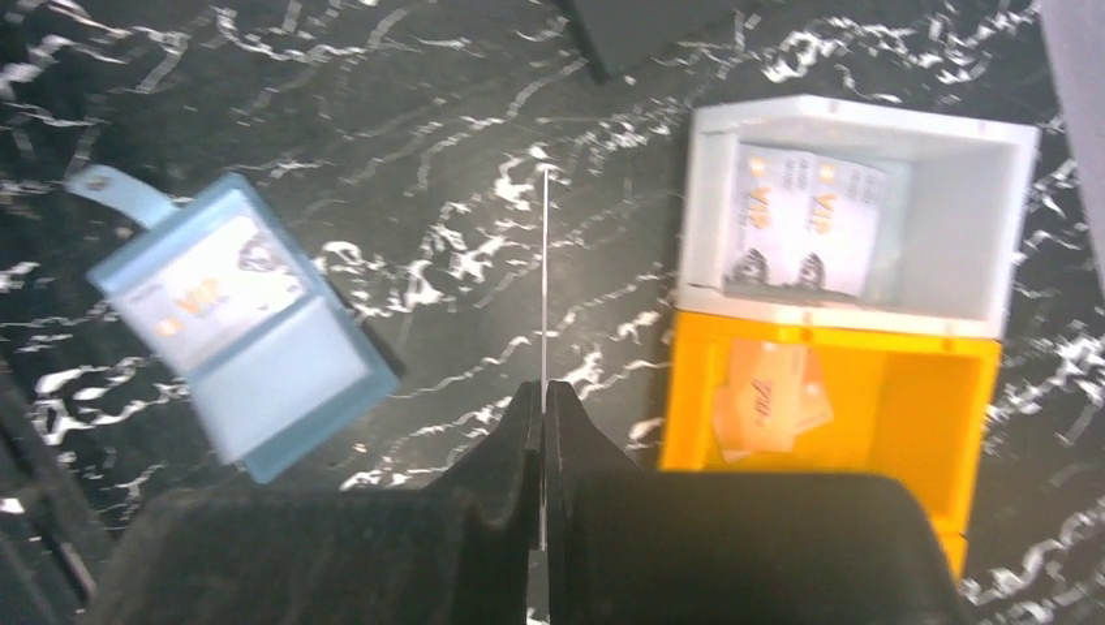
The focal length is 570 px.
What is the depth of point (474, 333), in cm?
36.3
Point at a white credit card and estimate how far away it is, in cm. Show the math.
Position in the image: (850, 185)
Edges: (828, 290), (853, 162)
Span in pixels = √((853 - 828)² + (290 - 162)²) = 130 px
Physical span ≈ 8.6 cm
Depth = focal length · physical span / span in pixels = 570 · 8.6 / 130 = 37.7 cm
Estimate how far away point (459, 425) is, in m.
0.37
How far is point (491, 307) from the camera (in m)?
0.36
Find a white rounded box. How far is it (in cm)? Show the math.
Position in the image: (957, 162)
Edges: (686, 194), (1019, 241)
Span in pixels = √((1019 - 686)² + (241 - 194)²) = 336 px
Physical span ≈ 18.8 cm
Depth = focal length · physical span / span in pixels = 570 · 18.8 / 336 = 31.9 cm
